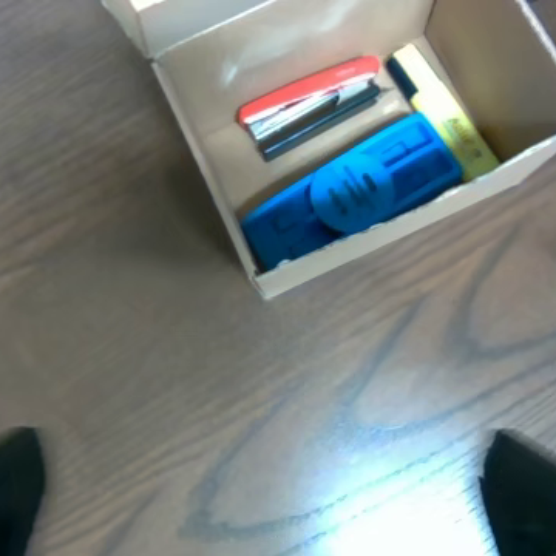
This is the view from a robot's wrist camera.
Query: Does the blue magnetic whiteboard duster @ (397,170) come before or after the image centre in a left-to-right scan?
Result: After.
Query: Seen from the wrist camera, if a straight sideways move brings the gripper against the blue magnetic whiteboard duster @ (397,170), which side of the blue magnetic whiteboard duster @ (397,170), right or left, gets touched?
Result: Left.
